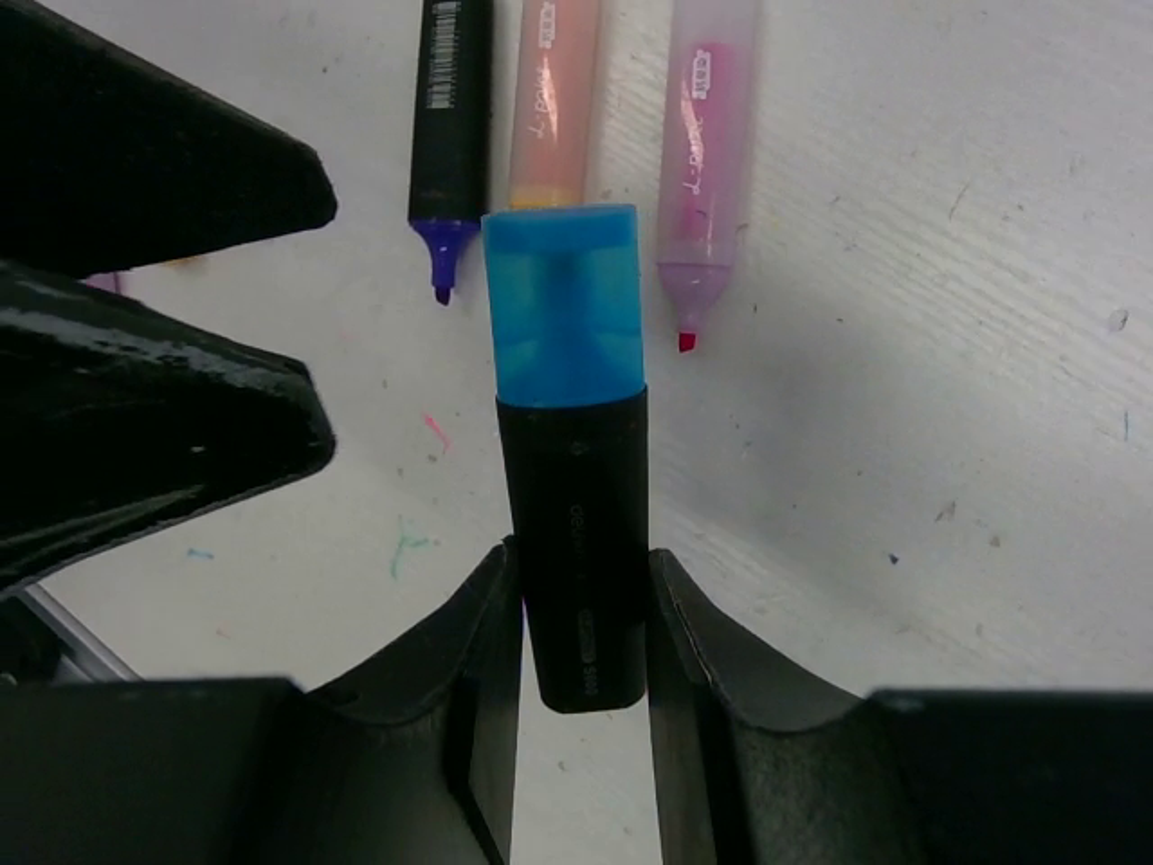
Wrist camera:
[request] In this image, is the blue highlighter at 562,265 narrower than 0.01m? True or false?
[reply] False.
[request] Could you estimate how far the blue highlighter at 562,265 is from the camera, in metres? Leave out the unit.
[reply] 0.11
